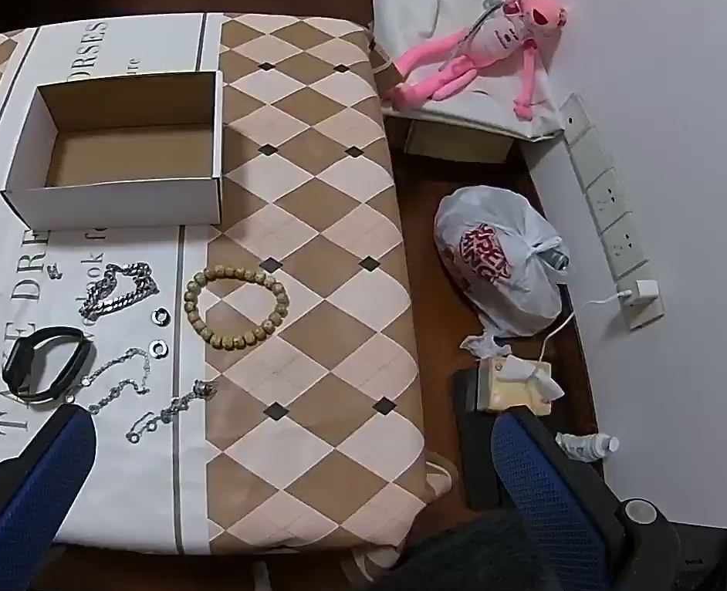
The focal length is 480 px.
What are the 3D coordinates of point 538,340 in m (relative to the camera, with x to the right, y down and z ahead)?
(0.354, 0.092, 0.914)

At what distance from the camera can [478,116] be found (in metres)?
0.855

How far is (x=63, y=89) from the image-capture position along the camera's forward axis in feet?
1.107

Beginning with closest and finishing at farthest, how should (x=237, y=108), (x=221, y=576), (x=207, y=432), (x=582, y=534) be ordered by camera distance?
(x=582, y=534), (x=207, y=432), (x=237, y=108), (x=221, y=576)

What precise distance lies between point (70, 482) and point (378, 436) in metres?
0.293

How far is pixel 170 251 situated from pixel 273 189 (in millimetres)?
108

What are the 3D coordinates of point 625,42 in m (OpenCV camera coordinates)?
(0.458, -0.407, 0.629)

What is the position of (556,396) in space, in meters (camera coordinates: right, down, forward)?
(0.342, 0.177, 0.775)

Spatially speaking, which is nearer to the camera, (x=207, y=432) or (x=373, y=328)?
(x=207, y=432)

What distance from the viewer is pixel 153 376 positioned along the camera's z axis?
334 mm

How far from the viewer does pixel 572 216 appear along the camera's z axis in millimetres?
861

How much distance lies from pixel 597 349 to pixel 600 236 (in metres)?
0.205

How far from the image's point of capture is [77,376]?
317 millimetres

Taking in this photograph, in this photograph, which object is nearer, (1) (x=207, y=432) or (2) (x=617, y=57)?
(1) (x=207, y=432)

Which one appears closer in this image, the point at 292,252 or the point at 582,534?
the point at 582,534

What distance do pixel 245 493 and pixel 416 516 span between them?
135 millimetres

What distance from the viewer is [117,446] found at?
30.8cm

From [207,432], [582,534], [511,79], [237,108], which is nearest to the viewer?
[582,534]

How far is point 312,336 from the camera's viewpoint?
1.227 feet

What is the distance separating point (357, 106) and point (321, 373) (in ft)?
0.919

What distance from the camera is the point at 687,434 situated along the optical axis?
1.949 feet

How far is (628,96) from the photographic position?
65.9 cm

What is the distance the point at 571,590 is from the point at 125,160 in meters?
0.449
